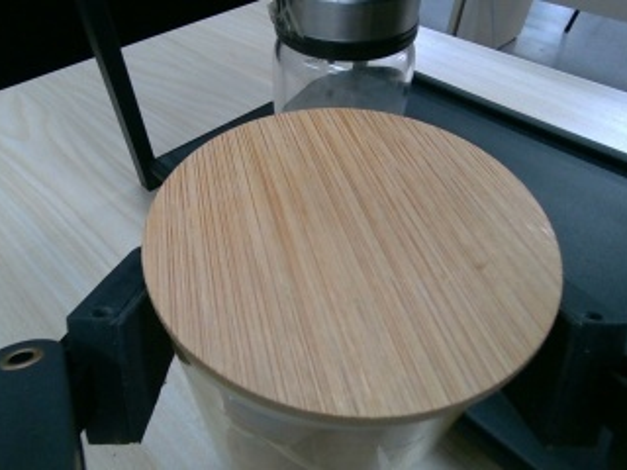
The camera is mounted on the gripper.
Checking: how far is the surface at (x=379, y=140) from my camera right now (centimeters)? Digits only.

9.3

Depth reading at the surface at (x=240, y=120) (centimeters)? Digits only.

27.9

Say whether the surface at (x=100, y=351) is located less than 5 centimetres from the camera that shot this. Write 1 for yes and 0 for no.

0

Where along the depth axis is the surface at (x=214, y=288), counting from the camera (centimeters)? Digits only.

6.4

